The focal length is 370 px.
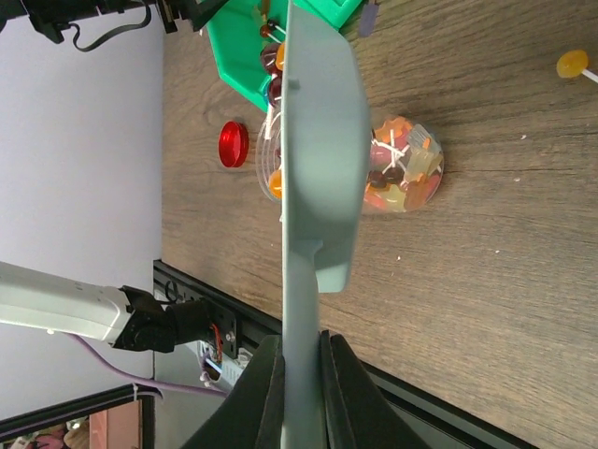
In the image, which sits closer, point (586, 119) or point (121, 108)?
point (586, 119)

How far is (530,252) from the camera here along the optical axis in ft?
0.76

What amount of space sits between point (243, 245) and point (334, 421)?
46.4cm

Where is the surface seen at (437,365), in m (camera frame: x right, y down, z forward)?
(0.111, 0.111, 0.286)

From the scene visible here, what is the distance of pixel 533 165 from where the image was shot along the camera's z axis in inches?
9.01

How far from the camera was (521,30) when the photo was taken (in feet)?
0.76

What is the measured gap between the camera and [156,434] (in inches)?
33.68

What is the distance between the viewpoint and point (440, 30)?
0.27 m

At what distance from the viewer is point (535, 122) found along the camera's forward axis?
227 millimetres

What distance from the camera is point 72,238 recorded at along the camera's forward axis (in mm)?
727

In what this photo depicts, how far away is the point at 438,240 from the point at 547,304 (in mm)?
82

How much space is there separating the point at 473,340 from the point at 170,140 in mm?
658

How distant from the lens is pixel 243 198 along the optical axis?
0.51 meters

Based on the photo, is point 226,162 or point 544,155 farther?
point 226,162

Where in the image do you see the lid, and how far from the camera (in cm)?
(234, 143), 52.7 cm

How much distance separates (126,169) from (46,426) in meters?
0.54

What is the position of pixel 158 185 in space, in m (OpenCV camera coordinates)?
(-0.314, -0.088, 0.823)

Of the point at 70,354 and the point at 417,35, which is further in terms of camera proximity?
the point at 70,354
